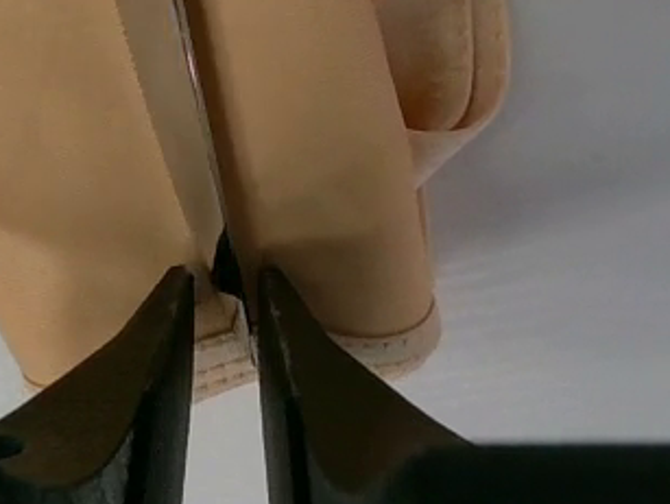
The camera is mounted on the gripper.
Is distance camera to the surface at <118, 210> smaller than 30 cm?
yes
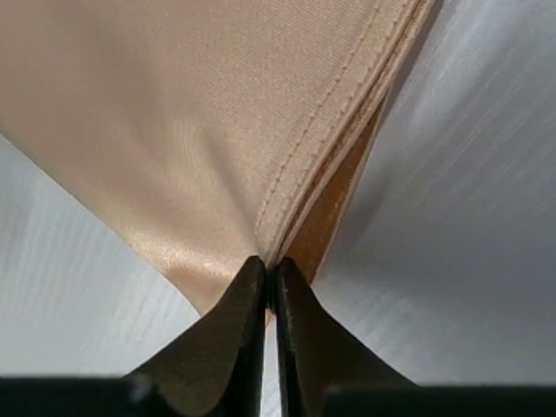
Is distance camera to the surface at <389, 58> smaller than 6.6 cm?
no
